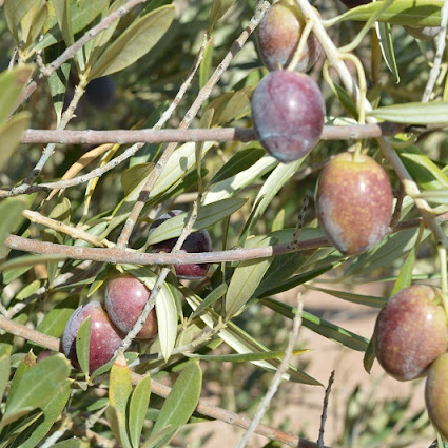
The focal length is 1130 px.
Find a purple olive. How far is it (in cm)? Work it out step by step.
Location: (288, 114)
Edge pixels: (285, 71), (291, 161)
Size in pixels = sqrt((291 - 285)^2 + (161 - 71)^2) = 90 px
Actual size: about 2.2 cm
Distance from the camera = focal length * actual size / size in pixels = 1130 * 2.2 / 90 = 27.6 cm
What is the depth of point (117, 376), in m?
0.336
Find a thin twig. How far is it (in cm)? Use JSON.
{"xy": [195, 135], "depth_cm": 28.0}
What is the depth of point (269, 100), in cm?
27.8
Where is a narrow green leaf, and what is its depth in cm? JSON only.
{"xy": [445, 112], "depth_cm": 28.6}
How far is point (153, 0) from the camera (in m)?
0.403
